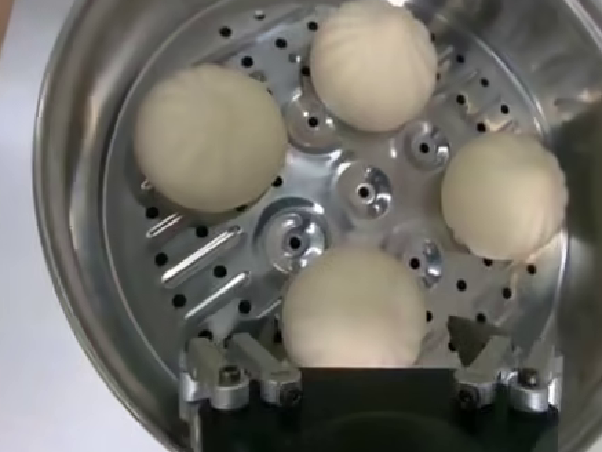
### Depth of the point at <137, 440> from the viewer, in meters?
0.354 m

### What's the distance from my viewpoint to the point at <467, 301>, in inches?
10.4 in

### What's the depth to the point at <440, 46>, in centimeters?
28.8 cm

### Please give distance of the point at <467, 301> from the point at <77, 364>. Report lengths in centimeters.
29.1 cm

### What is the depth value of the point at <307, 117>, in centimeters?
26.7 cm

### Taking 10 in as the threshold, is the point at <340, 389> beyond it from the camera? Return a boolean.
false

